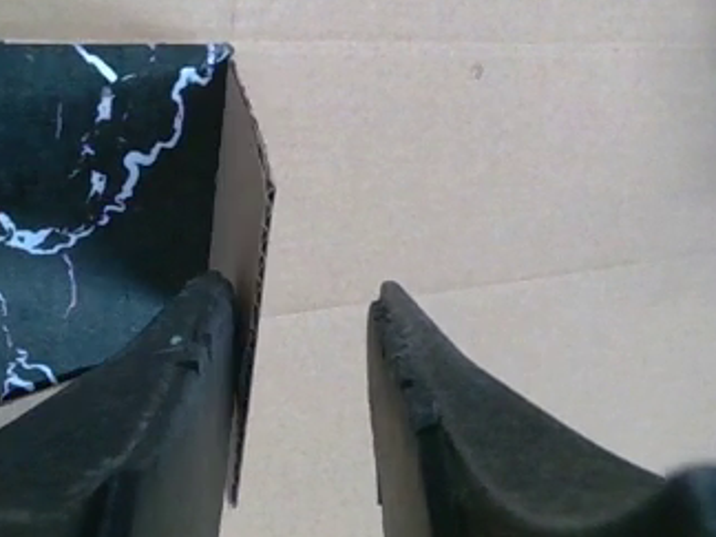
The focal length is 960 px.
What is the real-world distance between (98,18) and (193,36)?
18 mm

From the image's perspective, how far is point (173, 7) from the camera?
0.164 meters

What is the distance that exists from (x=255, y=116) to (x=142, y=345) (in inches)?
3.18

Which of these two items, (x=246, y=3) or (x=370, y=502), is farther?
(x=370, y=502)

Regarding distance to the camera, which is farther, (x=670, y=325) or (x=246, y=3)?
(x=670, y=325)

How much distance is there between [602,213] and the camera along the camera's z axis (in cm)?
24.5

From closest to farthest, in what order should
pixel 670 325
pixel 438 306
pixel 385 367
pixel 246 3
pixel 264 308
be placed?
1. pixel 385 367
2. pixel 246 3
3. pixel 264 308
4. pixel 438 306
5. pixel 670 325

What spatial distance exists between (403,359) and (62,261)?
0.090 m

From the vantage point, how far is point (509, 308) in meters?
0.244

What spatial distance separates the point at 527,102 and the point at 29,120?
0.361 feet

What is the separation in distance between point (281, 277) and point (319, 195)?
0.019 meters

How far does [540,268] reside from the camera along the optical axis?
243 millimetres

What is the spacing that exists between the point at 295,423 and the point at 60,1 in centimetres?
11.2

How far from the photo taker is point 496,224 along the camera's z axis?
8.96 inches

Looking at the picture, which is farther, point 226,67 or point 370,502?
point 370,502

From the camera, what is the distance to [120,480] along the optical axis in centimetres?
7.2

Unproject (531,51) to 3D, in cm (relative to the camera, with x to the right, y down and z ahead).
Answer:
(3.8, -4.8, 21.0)

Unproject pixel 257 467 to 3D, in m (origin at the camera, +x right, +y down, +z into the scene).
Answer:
(-0.023, 0.045, 0.224)

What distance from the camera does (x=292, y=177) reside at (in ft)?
0.633

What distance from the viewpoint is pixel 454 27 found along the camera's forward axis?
0.196 metres

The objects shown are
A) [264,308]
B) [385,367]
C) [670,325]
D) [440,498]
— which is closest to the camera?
[440,498]

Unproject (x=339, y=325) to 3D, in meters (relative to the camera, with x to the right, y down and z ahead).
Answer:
(-0.004, 0.013, 0.217)

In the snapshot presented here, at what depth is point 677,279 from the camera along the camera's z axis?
0.274 m
